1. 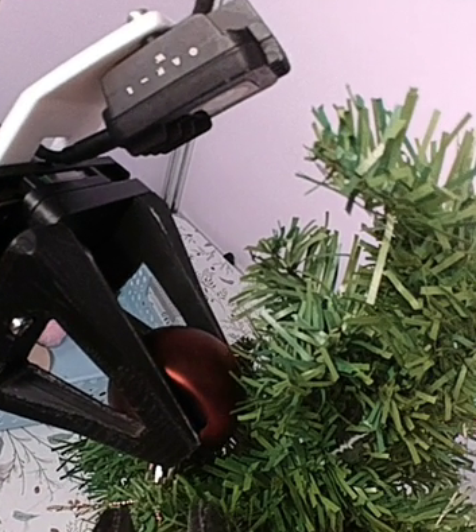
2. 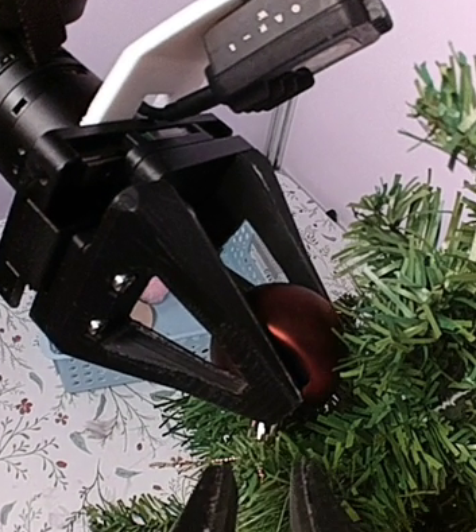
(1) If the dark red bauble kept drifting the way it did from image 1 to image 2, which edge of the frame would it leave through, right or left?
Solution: right
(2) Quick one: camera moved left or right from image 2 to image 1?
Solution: right
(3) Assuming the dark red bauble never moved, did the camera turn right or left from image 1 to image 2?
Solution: left
